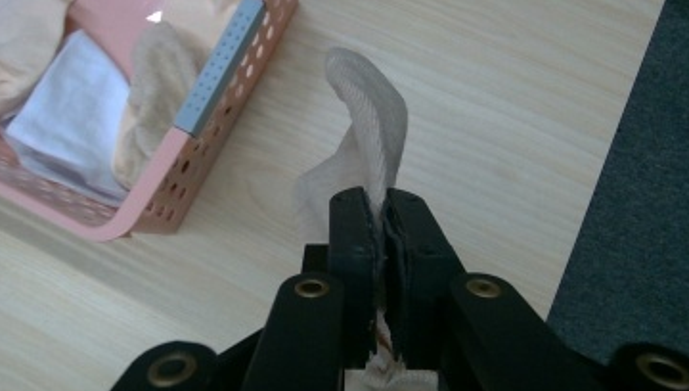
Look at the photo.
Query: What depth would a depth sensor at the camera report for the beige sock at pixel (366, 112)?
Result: 13.0 centimetres.
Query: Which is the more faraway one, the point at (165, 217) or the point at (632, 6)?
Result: Looks like the point at (632, 6).
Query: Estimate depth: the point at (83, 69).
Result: I'd estimate 27.7 centimetres.
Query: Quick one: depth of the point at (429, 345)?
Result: Around 8.0 centimetres.
